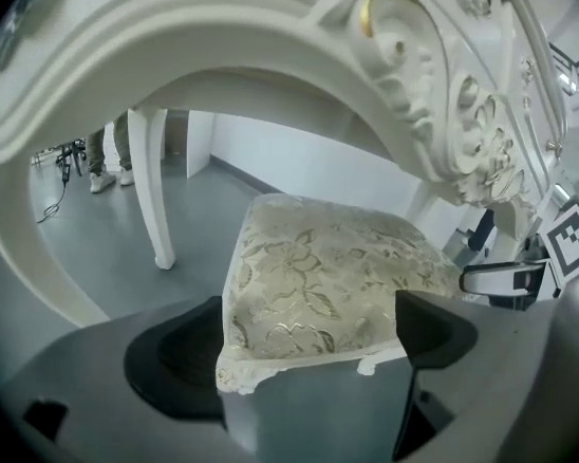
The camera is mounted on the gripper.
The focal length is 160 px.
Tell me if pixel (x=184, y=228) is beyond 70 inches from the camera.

No.

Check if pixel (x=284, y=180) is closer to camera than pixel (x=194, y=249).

No.

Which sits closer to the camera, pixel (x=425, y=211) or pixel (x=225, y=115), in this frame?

Pixel (x=425, y=211).

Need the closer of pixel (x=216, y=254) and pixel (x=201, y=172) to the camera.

Pixel (x=216, y=254).

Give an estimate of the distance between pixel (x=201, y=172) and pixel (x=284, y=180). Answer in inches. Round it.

34 inches.

